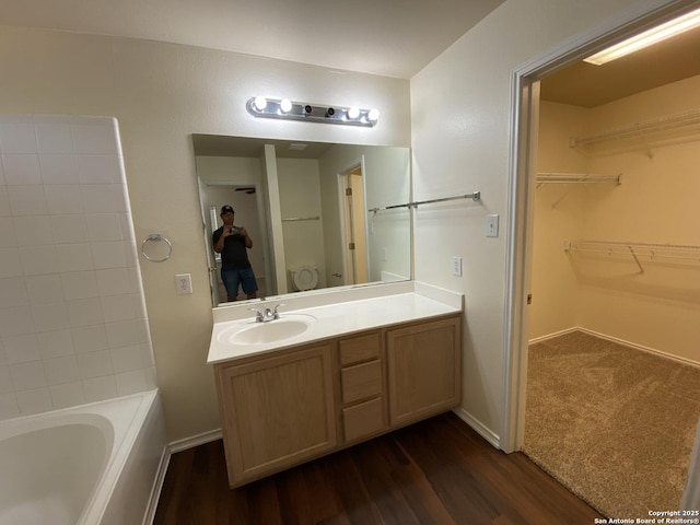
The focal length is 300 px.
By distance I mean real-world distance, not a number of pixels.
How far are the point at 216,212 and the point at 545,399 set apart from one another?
8.44ft

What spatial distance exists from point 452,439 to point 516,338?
772 mm

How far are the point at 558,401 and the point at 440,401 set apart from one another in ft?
3.01

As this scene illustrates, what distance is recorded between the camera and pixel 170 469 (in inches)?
66.7

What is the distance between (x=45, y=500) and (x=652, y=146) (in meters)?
4.72

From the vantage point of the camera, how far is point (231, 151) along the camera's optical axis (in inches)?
70.2

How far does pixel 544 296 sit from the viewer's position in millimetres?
3023

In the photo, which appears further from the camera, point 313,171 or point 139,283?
point 313,171

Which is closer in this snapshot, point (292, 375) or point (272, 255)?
point (292, 375)

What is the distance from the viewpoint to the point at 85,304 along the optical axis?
5.18 ft

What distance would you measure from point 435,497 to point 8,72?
2.86 metres

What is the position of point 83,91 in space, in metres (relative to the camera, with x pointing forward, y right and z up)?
(1.48, -1.33, 0.85)

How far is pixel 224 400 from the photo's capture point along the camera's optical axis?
137 centimetres

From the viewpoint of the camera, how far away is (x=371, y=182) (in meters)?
2.22

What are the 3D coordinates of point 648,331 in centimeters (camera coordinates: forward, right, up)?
(273, 275, -64)

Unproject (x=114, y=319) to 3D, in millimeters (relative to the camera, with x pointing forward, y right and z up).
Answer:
(1631, -1296, -316)

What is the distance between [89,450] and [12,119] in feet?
5.30

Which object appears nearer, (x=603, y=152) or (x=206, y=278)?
(x=206, y=278)

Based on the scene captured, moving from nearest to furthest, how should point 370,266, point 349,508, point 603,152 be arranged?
point 349,508 < point 370,266 < point 603,152

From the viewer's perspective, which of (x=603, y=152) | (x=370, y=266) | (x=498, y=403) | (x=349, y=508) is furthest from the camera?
(x=603, y=152)

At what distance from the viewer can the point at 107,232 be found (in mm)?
1568

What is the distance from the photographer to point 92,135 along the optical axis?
1.49 m

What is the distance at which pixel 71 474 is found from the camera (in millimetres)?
1443
